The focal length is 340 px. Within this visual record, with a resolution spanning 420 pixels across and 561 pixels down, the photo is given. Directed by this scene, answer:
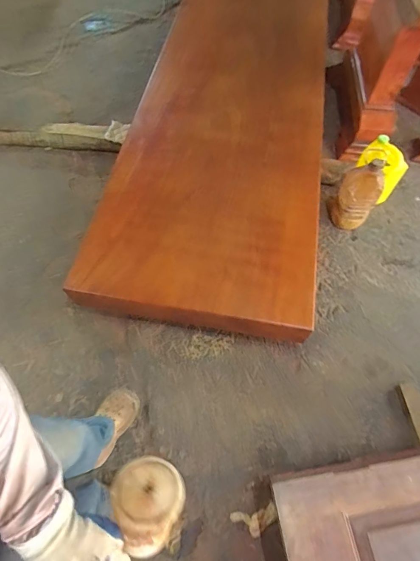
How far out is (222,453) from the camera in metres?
1.182

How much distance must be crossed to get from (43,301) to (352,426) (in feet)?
4.309

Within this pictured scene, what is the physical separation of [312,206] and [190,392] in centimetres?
86.9

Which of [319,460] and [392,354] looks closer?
[319,460]

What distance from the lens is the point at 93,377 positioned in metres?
1.286

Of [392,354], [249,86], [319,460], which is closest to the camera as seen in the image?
[319,460]

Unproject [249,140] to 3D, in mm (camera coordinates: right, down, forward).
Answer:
(181, -635, 1545)

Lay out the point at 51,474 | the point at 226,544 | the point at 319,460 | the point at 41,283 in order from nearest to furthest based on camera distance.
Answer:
the point at 51,474 < the point at 226,544 < the point at 319,460 < the point at 41,283

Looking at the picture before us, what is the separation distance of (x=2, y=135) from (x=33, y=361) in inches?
51.18

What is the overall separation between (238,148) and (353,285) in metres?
0.788

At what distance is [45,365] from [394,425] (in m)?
1.311

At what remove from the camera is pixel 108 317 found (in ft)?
4.543

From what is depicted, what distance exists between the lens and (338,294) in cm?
146.0

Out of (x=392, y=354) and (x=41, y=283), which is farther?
(x=41, y=283)

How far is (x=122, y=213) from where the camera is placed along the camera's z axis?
1.387 m

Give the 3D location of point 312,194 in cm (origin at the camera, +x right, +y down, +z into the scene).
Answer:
(41.8, -34.8, 138.2)

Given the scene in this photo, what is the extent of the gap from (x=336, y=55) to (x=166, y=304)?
2063 millimetres

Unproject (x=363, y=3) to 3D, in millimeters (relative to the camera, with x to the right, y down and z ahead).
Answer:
(920, -1661, 2034)

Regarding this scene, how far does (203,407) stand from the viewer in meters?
1.247

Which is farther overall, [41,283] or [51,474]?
[41,283]

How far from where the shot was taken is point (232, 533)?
3.499 feet

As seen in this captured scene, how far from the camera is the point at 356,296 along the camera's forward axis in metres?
1.451

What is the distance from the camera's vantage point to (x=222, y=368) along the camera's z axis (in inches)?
51.98
